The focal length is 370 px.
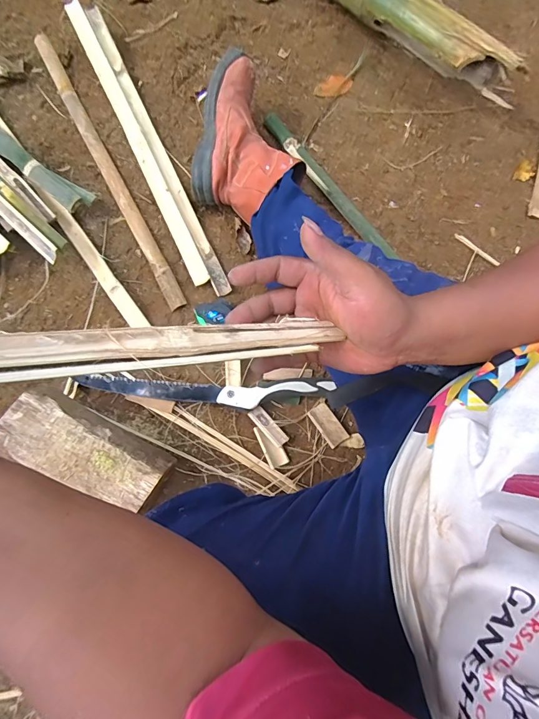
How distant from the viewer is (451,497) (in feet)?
0.791

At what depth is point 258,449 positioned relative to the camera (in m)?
0.729

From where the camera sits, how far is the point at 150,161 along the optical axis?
82.1 centimetres

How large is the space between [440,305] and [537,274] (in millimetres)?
80

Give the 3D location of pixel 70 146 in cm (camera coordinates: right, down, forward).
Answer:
(-45.3, -48.6, 85.4)

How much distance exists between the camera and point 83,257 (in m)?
0.789

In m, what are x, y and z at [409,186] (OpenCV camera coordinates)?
(0.314, -0.386, 0.839)

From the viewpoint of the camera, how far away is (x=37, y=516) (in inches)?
7.58

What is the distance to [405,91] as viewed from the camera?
0.907 metres

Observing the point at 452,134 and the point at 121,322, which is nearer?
the point at 121,322

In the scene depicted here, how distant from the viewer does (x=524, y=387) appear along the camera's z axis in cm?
23.4

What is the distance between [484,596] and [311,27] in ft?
4.064

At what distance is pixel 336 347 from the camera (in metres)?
0.322

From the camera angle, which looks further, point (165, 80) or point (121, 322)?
point (165, 80)

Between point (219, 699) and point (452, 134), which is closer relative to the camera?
point (219, 699)

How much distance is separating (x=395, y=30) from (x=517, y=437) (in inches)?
40.21

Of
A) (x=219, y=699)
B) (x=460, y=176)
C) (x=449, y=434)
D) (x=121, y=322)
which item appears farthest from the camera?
(x=460, y=176)

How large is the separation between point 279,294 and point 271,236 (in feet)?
1.222

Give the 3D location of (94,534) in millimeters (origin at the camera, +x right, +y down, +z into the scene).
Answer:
(-94, 94, 202)

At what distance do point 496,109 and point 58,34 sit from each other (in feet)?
3.670

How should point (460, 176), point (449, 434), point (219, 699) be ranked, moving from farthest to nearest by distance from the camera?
point (460, 176), point (449, 434), point (219, 699)

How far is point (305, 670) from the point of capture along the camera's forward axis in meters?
0.189

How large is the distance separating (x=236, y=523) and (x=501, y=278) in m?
0.300
